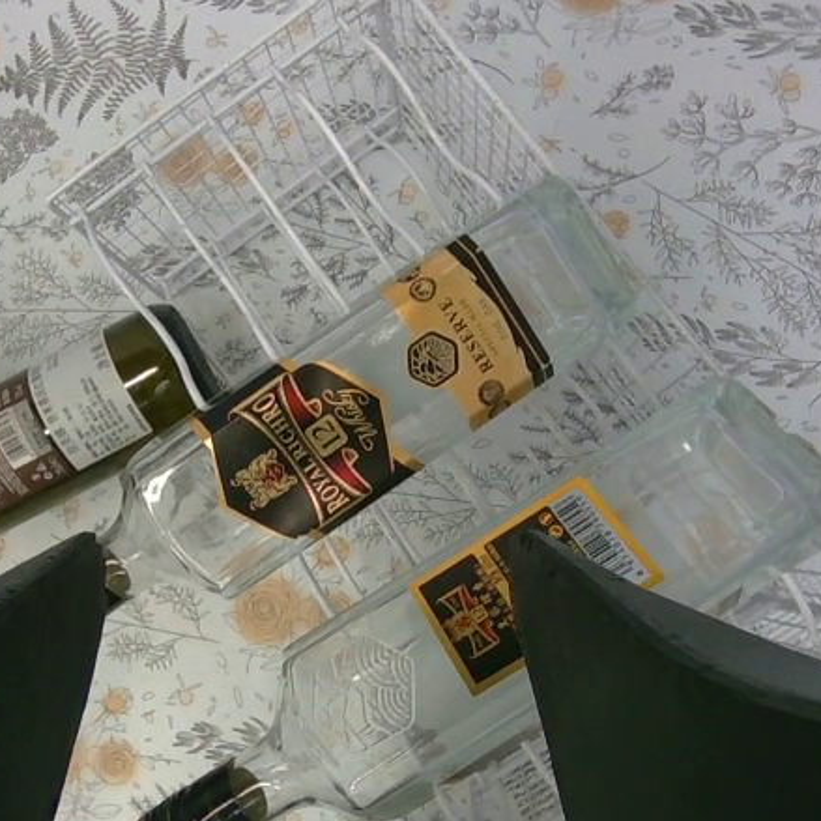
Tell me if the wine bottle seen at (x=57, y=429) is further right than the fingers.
no

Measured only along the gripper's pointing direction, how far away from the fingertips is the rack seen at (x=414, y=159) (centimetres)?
37.7 cm from the fingertips.

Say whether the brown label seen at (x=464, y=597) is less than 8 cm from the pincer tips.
no

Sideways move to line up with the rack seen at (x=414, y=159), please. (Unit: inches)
My estimate is 2.8 in right.

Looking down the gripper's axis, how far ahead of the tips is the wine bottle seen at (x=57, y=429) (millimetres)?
Estimated 168 mm.

